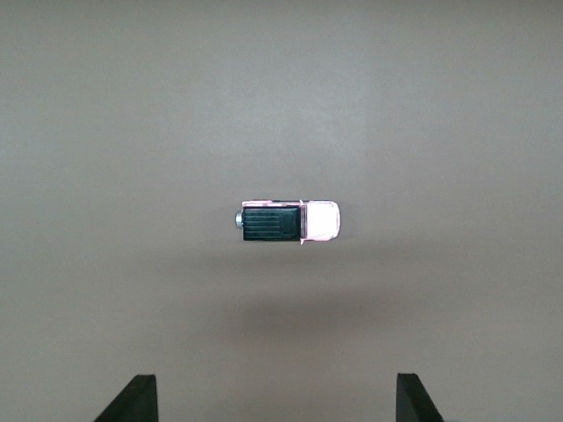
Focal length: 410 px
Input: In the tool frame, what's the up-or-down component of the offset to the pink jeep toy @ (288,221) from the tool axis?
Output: Up: 4.1 centimetres.
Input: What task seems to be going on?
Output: Probably picking up a toy car
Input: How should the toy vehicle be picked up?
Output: Grip it gently across its long sides so it doesn't roll away.
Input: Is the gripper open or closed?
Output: The gripper is open, with its two dark fingers spread apart.
